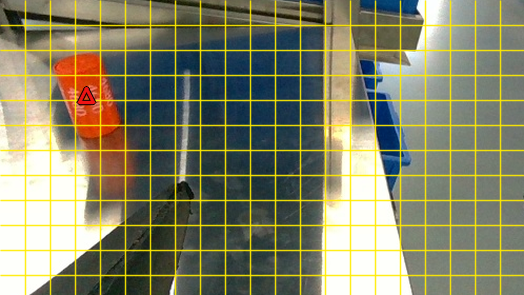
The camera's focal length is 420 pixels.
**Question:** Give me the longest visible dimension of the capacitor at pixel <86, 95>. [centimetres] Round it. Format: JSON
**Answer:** {"value_cm": 9}

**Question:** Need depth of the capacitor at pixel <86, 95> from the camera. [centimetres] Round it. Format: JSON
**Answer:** {"value_cm": 45}

